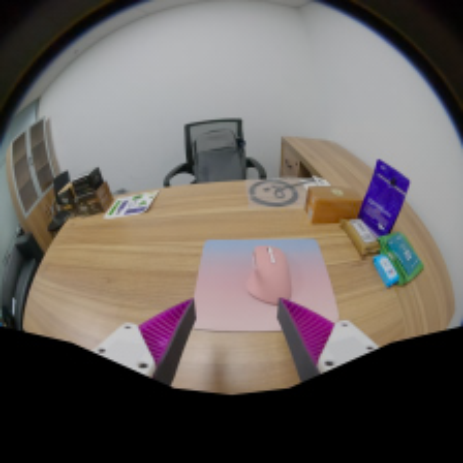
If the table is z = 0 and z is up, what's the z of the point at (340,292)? Its height is 0.0 cm.
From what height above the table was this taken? It's 29.2 cm up.
